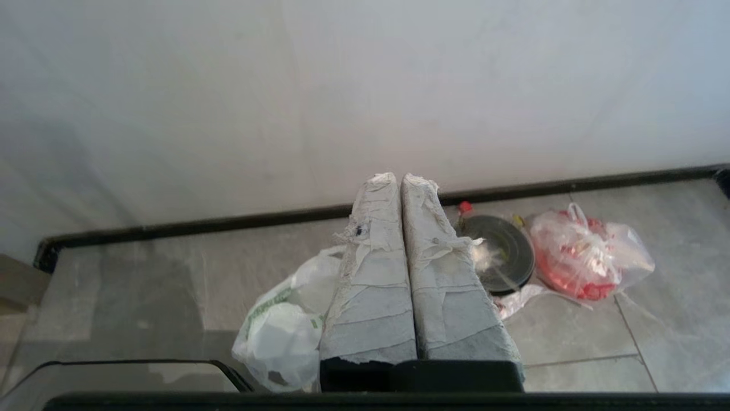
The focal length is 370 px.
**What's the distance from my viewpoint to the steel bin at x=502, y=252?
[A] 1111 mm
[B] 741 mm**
[B]

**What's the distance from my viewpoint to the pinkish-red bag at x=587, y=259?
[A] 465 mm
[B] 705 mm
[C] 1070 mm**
[B]

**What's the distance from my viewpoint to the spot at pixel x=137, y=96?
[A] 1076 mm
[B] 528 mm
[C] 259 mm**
[B]

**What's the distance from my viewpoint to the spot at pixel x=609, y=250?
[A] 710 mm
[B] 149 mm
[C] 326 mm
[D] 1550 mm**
[A]

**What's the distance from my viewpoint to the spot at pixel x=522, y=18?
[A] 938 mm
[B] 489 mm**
[B]

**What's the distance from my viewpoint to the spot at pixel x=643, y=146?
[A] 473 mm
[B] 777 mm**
[B]

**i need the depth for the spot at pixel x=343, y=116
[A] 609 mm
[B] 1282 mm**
[A]

